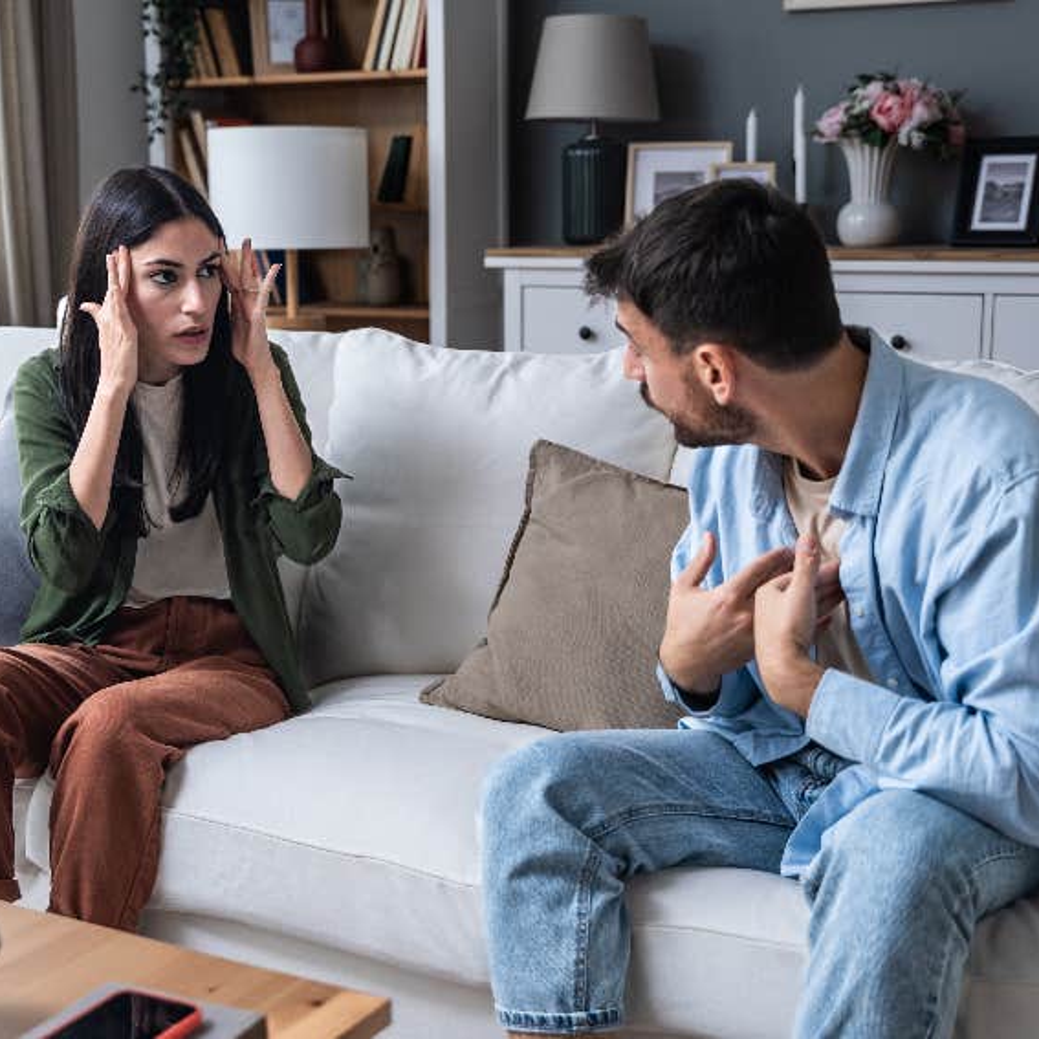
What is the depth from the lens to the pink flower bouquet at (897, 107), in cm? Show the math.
Edges: (816, 121), (964, 134)
True size across the view ≈ 34.6 cm
Apparent size = sqrt((964 - 816)^2 + (134 - 121)^2) = 149 px
Focal length ≈ 1590 px
Depth = focal length * true size / apparent size = 1590 * 34.6 / 149 = 369.2 cm
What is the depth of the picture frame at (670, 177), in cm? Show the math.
Edges: (627, 160), (732, 160)
True size across the view ≈ 26.8 cm
Apparent size = 732 - 627 = 105 px
Depth = focal length * true size / apparent size = 1590 * 26.8 / 105 = 405.8 cm
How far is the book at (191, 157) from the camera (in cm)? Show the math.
Edges: (189, 124), (203, 193)
True size across the view ≈ 19.5 cm
Apparent size = sqrt((203 - 189)^2 + (193 - 124)^2) = 70 px
Depth = focal length * true size / apparent size = 1590 * 19.5 / 70 = 442.9 cm
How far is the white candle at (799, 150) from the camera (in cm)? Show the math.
Edges: (800, 84), (799, 203)
True size across the view ≈ 28.2 cm
Apparent size = sqrt((800 - 799)^2 + (203 - 84)^2) = 119 px
Depth = focal length * true size / apparent size = 1590 * 28.2 / 119 = 376.8 cm
